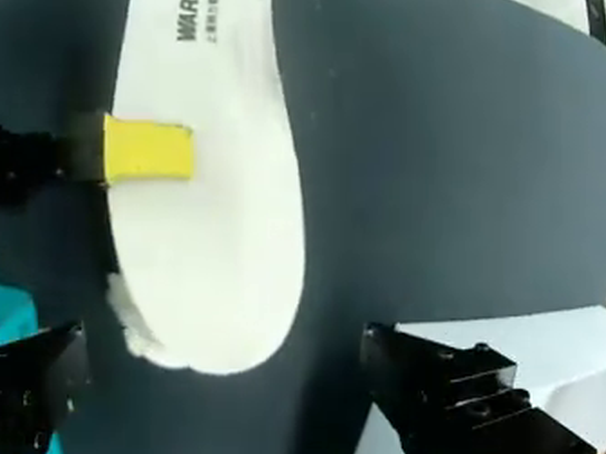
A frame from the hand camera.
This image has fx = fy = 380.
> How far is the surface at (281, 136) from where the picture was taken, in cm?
Roughly 16.4 cm
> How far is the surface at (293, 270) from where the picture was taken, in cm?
Roughly 16.9 cm
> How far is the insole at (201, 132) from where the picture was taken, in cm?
Roughly 15.4 cm
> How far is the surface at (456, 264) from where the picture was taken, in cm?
Roughly 38.3 cm
